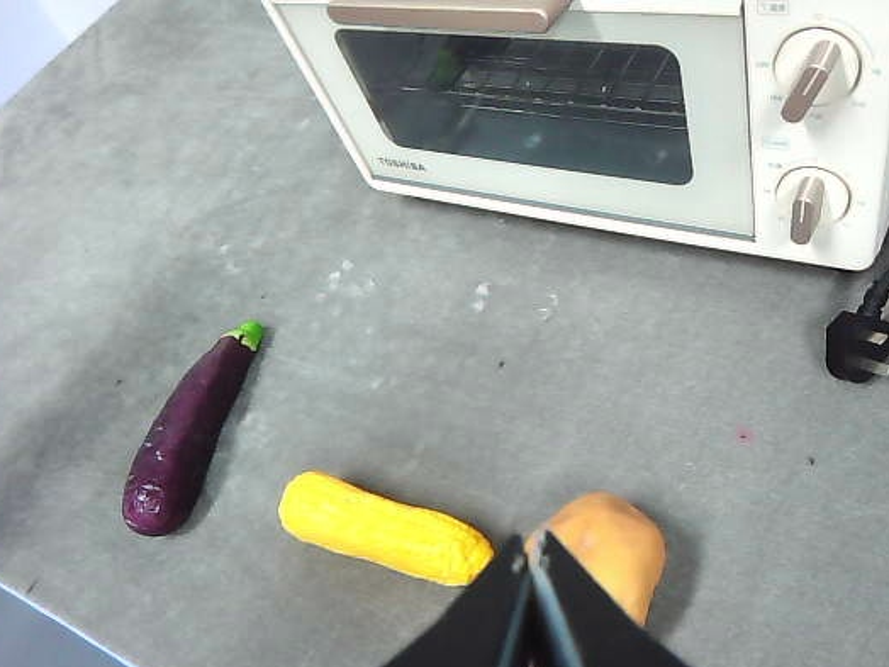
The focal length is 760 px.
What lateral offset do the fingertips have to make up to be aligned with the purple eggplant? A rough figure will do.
It's 0.22 m to the left.

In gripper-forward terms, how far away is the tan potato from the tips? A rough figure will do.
0.18 m forward.

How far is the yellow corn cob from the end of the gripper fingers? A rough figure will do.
The yellow corn cob is 0.30 m away.

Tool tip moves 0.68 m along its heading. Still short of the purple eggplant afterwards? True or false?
False.

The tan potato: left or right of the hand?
For the tan potato, it's right.

